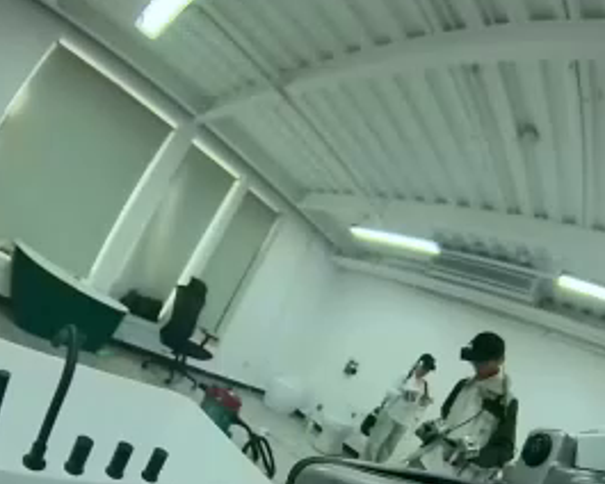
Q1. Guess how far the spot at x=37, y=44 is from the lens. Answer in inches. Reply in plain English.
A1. In this image, the depth of the spot at x=37, y=44 is roughly 107.6 inches.

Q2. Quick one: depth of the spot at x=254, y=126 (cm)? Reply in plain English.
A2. The spot at x=254, y=126 sits 381.8 centimeters from the camera.

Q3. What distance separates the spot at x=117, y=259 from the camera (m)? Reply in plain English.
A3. Along the camera's viewing axis, the spot at x=117, y=259 is 3.554 meters out.

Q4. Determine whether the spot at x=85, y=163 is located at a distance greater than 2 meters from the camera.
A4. Yes.

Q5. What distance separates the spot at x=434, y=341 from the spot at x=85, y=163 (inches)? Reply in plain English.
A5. The real-world distance between the spot at x=434, y=341 and the spot at x=85, y=163 is approximately 175.6 inches.

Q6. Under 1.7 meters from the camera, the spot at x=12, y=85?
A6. No.

